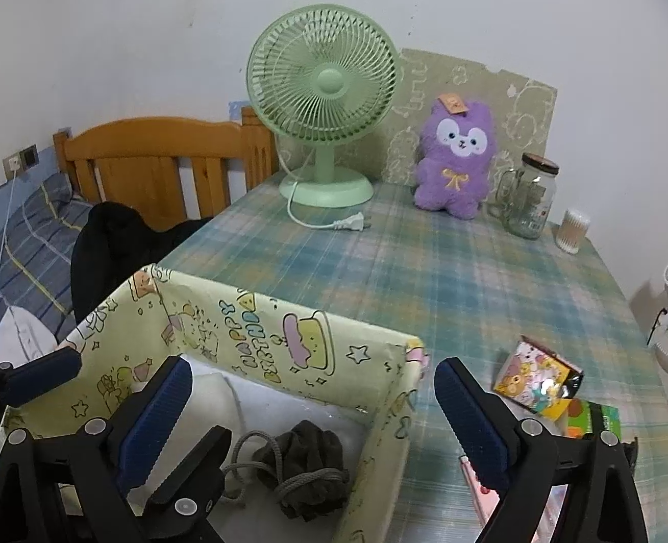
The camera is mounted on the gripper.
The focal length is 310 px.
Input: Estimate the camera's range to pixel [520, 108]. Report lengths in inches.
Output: About 18.3 inches.
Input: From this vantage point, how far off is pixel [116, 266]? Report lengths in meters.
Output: About 0.633 meters.
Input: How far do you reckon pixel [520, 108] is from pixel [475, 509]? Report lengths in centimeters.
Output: About 62.1 centimeters.
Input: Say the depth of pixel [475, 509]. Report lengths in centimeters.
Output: About 16.0 centimeters.
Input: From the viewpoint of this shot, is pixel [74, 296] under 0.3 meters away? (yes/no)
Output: No.
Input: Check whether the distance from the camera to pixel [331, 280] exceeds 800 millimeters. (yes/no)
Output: No.
